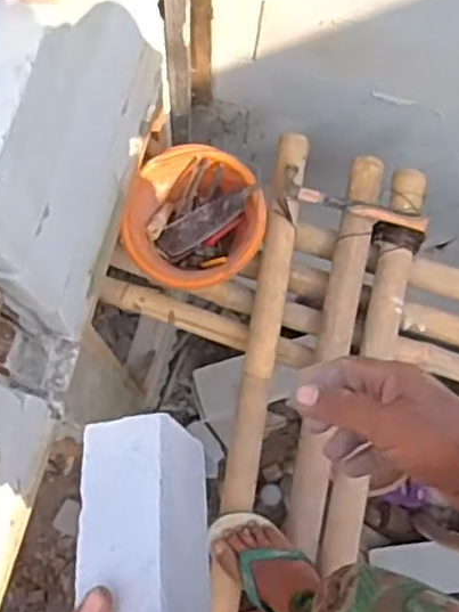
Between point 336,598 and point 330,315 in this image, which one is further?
point 330,315

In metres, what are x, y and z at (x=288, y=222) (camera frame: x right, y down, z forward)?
(0.115, -0.162, 1.446)

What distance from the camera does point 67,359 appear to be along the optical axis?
1218mm

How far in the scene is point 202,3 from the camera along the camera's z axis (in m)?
1.289

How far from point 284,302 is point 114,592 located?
3.330ft

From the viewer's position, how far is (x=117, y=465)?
0.509 meters

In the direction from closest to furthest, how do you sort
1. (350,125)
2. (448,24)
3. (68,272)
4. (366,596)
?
(366,596) < (68,272) < (448,24) < (350,125)

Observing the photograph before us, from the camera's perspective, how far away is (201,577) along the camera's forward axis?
1.728 feet

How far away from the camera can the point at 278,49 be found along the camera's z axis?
54.63 inches

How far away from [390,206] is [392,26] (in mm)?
346

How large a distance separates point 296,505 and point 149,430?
92.9 centimetres

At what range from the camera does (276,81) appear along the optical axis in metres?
1.523

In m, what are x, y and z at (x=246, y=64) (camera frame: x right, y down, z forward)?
(0.034, -0.484, 1.470)

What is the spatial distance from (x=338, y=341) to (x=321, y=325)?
0.150 ft

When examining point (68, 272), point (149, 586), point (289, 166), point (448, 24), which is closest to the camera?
point (149, 586)

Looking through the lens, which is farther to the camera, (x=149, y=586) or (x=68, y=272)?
(x=68, y=272)

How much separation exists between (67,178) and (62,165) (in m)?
0.041

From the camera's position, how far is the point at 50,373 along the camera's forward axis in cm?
120.7

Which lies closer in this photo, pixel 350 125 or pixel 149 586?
pixel 149 586

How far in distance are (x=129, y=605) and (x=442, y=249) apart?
188.3 centimetres

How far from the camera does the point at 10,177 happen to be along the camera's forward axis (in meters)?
0.721

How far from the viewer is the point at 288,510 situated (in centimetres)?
138.8

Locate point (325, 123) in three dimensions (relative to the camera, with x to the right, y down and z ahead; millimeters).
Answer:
(210, -402, 1629)
